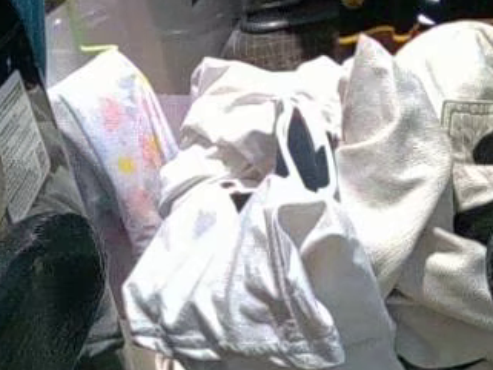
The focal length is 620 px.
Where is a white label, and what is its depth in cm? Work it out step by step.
Location: (6, 115)
Edges: (2, 87), (33, 202)
Apparent size = √((33 − 2)² + (202 − 87)²) = 119 px
Physical size ≈ 4.8 cm
Distance = focal length × physical size / apparent size = 620 × 4.8 / 119 = 25.0 cm
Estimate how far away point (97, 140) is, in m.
0.602
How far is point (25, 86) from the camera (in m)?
0.266
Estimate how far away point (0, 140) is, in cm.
22.8
